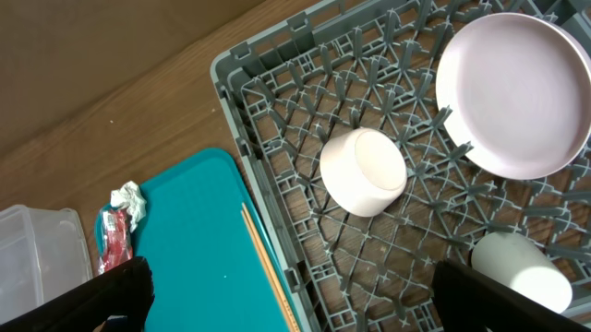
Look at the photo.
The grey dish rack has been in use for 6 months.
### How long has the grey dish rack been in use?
6 months

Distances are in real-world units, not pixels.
### Can you estimate how far the spot at [424, 229] is from the spot at [122, 148]?
Approximately 56.7cm.

### The spot at [202, 112] is how far from the pale plate at [512, 92]?
Looks like 47.8cm.

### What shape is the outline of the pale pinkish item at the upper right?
Round

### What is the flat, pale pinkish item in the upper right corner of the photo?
Plate

### What is the depth value of the pale plate at [512, 92]?
About 32.8cm from the camera.

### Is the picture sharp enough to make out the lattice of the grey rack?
Yes, the lattice of the rack is clearly visible.

